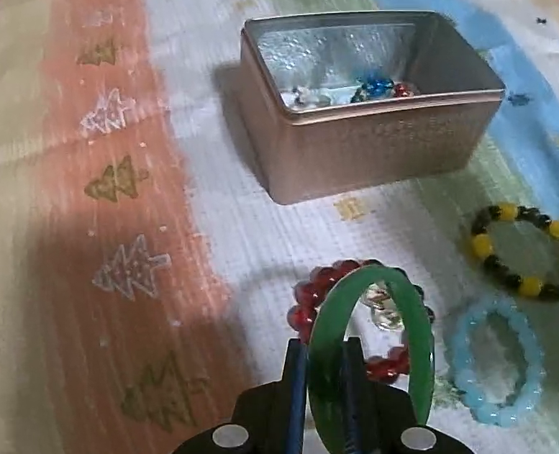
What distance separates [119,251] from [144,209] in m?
0.03

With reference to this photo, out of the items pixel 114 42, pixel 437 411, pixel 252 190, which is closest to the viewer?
pixel 437 411

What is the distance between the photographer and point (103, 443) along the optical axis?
0.580 feet

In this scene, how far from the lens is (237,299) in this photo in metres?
0.22

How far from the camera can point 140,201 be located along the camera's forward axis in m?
0.25

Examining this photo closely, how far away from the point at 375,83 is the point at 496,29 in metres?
0.18

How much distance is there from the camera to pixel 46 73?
31.7cm

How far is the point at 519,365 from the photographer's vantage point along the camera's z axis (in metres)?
0.21

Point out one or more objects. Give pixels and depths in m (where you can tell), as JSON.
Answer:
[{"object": "copper metal box", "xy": [373, 146], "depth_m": 0.236}, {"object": "striped patterned cloth", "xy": [42, 218], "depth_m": 0.245}, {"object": "green bangle", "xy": [420, 339]}]

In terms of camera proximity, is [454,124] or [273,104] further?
[454,124]

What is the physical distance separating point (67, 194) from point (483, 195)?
0.886 ft

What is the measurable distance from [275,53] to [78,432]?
0.25 metres

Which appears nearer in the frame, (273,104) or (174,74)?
(273,104)

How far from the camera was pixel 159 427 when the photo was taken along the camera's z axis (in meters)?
0.18

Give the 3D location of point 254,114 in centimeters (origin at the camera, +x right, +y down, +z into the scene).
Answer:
(-1.6, -6.7, 25.7)

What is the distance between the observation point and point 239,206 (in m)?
0.26

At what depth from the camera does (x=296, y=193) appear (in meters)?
0.25

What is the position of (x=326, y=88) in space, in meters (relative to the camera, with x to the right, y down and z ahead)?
(0.033, -0.102, 0.311)
